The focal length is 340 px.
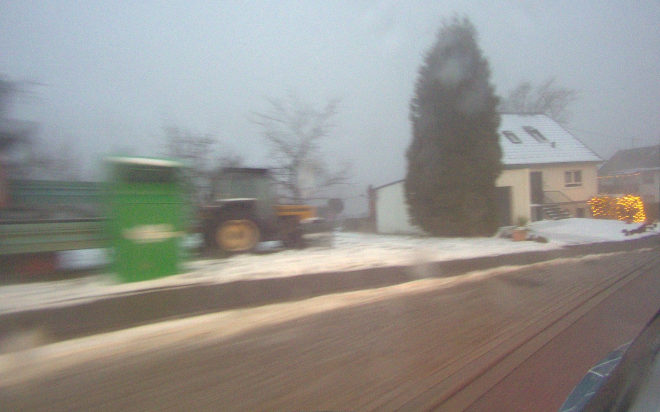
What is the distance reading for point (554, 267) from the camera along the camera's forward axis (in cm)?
751

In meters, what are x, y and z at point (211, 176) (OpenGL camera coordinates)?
(-3.23, 0.69, -9.66)

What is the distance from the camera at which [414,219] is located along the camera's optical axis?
1607 centimetres

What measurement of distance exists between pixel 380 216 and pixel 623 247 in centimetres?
1400

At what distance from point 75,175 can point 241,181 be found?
12.8 ft

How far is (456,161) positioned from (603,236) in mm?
6364

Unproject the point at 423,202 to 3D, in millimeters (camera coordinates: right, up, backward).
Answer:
(4420, -14, -15397)

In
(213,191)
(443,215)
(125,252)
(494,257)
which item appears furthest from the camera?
(443,215)

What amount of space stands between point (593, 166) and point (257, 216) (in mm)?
26189

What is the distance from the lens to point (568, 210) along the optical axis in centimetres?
2164

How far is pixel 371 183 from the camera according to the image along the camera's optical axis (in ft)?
77.4

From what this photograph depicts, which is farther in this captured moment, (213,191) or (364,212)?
(364,212)

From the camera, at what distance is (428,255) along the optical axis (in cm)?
834

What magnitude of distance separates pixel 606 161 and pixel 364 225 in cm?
1775

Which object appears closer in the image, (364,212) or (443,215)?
(443,215)

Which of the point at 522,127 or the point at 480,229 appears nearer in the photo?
the point at 480,229

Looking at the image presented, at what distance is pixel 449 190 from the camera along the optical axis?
14009 millimetres

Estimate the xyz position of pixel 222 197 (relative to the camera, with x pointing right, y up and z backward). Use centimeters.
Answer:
(-264, 12, -873)

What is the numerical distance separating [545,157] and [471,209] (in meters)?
13.5

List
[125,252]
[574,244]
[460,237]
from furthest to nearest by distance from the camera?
[460,237], [574,244], [125,252]

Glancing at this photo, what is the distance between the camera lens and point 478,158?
14.4 metres

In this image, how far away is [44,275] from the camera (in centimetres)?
603

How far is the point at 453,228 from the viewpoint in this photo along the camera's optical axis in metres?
14.0
